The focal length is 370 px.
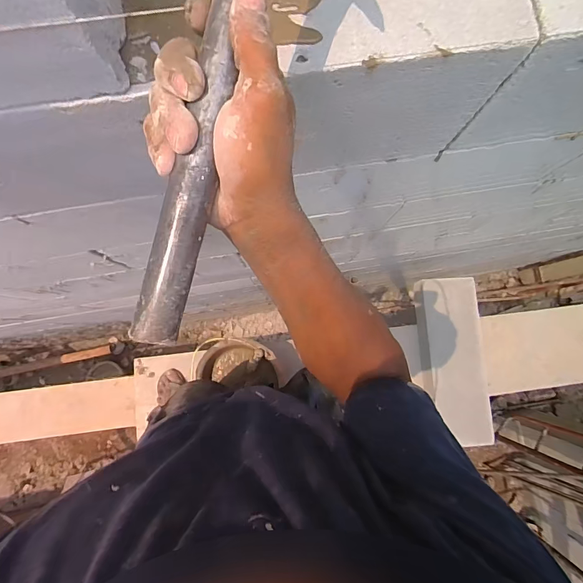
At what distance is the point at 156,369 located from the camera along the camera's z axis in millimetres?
1283

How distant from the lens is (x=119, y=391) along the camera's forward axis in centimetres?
127.4

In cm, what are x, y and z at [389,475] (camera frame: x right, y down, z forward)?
(6.1, 11.6, 23.5)

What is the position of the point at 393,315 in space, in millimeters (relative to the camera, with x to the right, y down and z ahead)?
(688, 162, 2522)

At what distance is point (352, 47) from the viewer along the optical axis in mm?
300

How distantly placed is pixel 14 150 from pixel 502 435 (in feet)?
9.218

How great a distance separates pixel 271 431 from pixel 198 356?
851 millimetres

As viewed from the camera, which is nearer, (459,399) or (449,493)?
(449,493)

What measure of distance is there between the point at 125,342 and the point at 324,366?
8.213 feet

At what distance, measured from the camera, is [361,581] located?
184 mm

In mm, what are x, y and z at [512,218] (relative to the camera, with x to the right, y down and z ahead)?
(562, -186, 949)

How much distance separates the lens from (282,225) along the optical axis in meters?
0.217

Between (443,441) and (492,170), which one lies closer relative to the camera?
(443,441)

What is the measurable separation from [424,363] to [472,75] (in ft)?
3.578

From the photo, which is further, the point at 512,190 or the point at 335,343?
the point at 512,190

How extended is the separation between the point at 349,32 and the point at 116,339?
8.517 ft

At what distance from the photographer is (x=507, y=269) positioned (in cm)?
256.8

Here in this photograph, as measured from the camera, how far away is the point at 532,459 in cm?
220.7

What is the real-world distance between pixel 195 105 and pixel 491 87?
1.043 ft

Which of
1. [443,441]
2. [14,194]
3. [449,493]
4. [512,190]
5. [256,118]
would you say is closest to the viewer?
[256,118]

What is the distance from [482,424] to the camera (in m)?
1.247

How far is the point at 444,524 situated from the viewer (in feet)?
0.666

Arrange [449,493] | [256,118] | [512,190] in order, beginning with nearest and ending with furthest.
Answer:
[256,118], [449,493], [512,190]
